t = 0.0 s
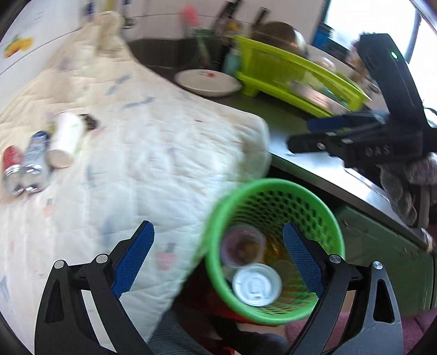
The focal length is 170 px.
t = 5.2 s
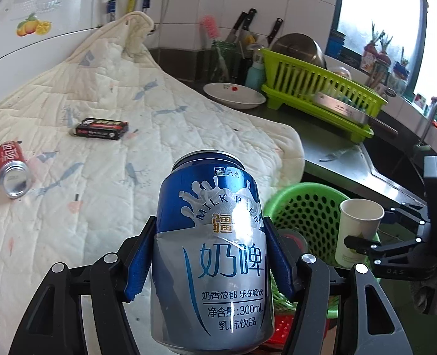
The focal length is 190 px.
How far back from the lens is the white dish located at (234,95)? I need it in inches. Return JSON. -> {"value_in": 22.4}
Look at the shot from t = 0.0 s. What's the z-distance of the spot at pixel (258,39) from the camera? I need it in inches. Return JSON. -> {"value_in": 14.3}
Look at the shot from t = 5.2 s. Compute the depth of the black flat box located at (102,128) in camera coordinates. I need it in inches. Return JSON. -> {"value_in": 12.0}
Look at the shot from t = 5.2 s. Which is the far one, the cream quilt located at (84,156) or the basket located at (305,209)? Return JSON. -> {"value": "basket"}
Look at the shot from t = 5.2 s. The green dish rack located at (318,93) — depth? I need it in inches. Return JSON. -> {"value_in": 17.8}
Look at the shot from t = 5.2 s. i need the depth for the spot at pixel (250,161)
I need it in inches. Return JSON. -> {"value_in": 12.6}
